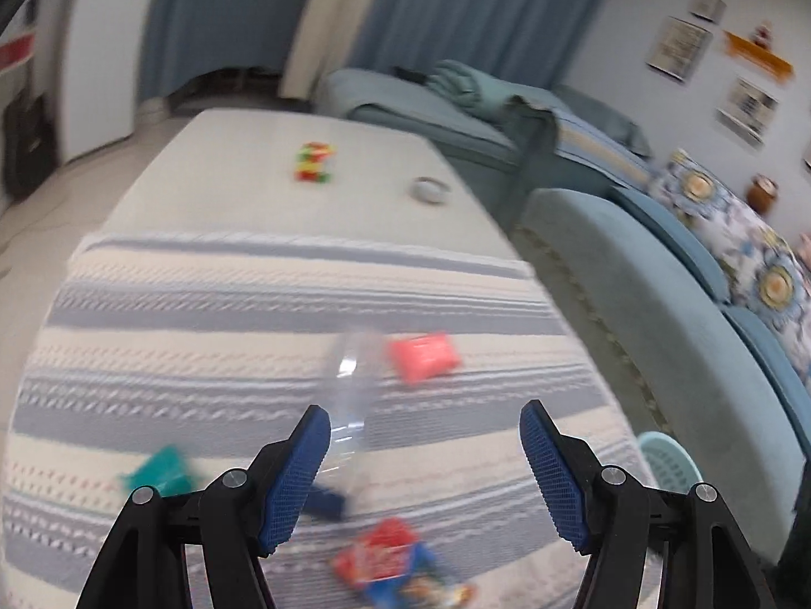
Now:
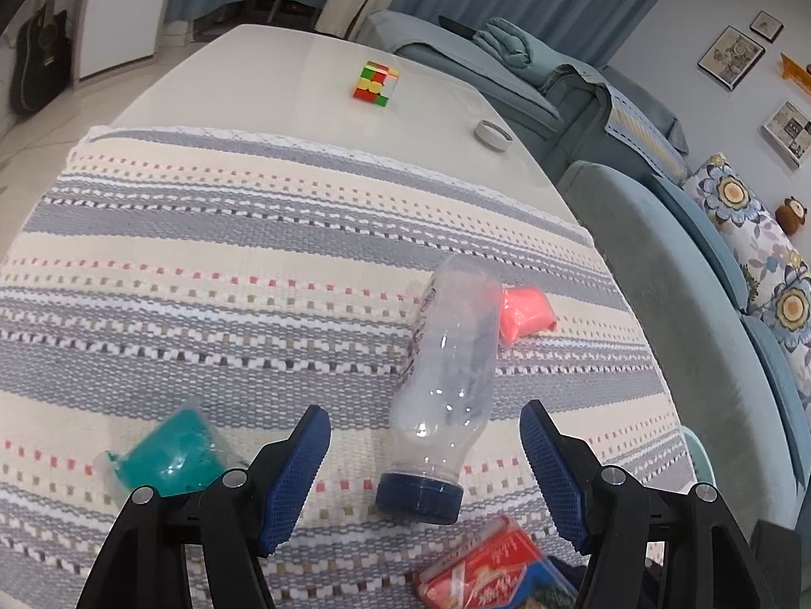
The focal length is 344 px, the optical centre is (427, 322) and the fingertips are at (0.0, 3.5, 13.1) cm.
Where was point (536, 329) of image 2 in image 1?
[440, 369]
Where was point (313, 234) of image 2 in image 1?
[258, 315]
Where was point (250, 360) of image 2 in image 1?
[213, 413]
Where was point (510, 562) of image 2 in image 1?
[393, 548]
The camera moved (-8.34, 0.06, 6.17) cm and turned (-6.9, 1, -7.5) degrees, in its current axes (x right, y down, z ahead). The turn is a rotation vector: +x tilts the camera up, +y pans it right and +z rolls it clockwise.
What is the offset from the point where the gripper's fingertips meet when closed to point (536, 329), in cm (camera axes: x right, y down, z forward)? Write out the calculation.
In image 1: (440, 369)
Lens distortion: small
Without the rotation = (440, 369) rotated by (6.9, -1, 7.5) degrees = (430, 328)
Parallax in x = 430 - 536 = -106 px
Pixels from centre = 430 - 427 = 3 px
Depth = (focal length * move right - pixels from centre * move ahead) / parallax = (344 * (-8.34) - 3 * 6.17) / (-106) = (-2868.96 - 18.51) / (-106) = -2887.47 / (-106) = 27.2 cm
Right of the camera: about 8.9 cm
Down from the camera: about 0.6 cm
Offset = (right, down, depth) - fingertips = (8.9, 0.6, 27.2) - (0.0, 3.5, 13.1) = (8.9, -2.9, 14.1) cm
Between the fingers? no
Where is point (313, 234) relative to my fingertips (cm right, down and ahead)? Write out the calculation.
In image 1: (258, 315)
Lens distortion: too large to triangulate
Estimated depth: about 24.3 cm
Right of the camera: about -8.6 cm
Down from the camera: about -6.6 cm
Offset = (right, down, depth) - fingertips = (-8.6, -6.6, 24.3) - (0.0, 3.5, 13.1) = (-8.6, -10.1, 11.2) cm
Between the fingers? no
